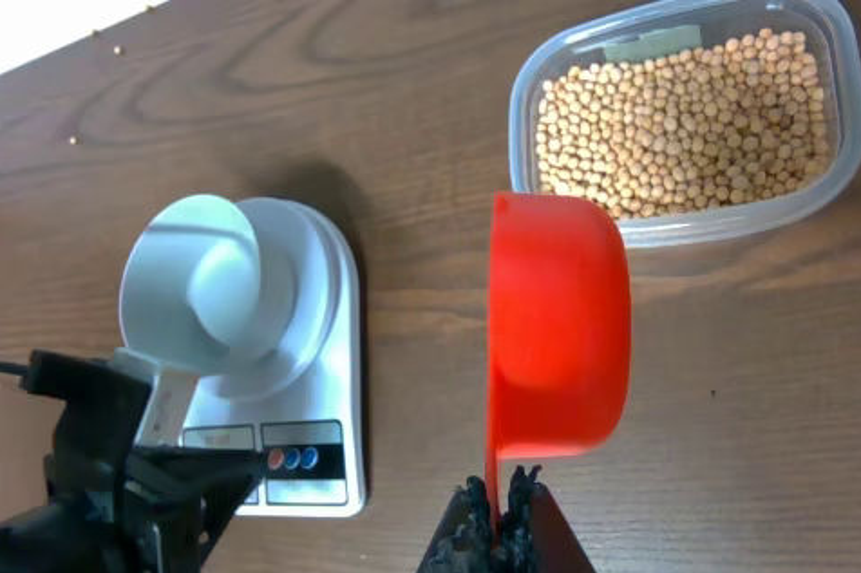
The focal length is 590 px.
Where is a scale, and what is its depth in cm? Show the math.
Location: (275, 317)
Opposite edges: (120, 359), (360, 354)
Size in the image = sqrt((360 - 120)^2 + (359 - 354)^2) = 240 px
Real size ≈ 14.1 cm
Depth = focal length * real size / size in the image = 590 * 14.1 / 240 = 34.7 cm
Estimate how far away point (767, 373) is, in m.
0.309
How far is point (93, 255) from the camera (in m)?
0.532
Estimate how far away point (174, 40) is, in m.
0.534
